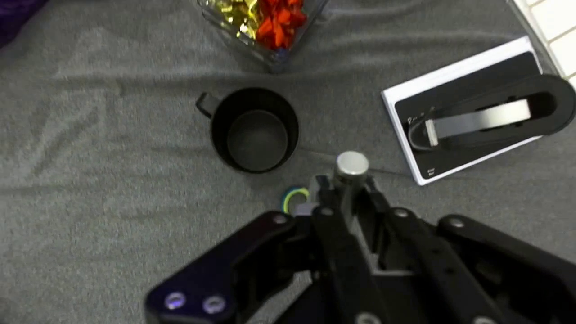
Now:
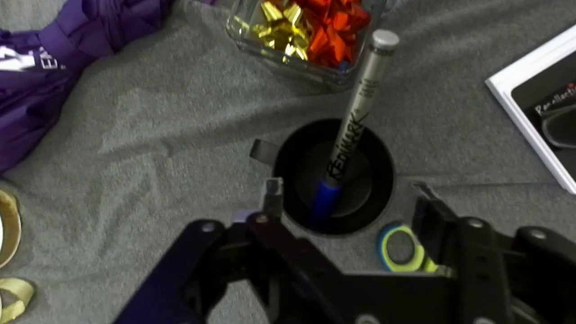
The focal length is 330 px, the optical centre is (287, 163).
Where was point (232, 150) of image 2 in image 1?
[179, 103]
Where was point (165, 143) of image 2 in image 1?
[119, 84]
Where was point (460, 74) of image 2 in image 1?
[366, 83]
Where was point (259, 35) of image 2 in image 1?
[221, 10]
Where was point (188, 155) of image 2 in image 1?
[138, 98]
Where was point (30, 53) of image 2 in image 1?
out of view
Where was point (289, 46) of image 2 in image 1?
[243, 25]
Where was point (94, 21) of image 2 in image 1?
out of view
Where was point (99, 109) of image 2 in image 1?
[59, 38]
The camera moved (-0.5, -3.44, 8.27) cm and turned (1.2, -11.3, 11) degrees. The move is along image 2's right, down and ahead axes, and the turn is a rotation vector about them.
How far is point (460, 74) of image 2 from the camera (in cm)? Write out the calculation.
Match in image 1: (366, 83)
Lens distortion: small
With the camera's turn undone = (366, 83) rotated by (-1.2, 11.3, -11) degrees = (420, 64)
Shift in x = 420 − 460 = -40 px
Pixels from centre = 420 − 287 = 133 px
Depth = (focal length × move right − pixels from centre × move ahead) ÷ shift = (330 × (-0.5) − 133 × 8.27) ÷ (-40) = (-165 − 1099.91) ÷ (-40) = -1264.91 ÷ (-40) = 31.6 cm
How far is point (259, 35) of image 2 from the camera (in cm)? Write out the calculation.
Match in image 1: (221, 10)
Lens distortion: small
With the camera's turn undone = (221, 10) rotated by (-1.2, 11.3, -11) degrees = (261, 31)
Shift in y = 31 − 35 = -4 px, too small to triangulate
Depth by eye ≈ 26.0 cm
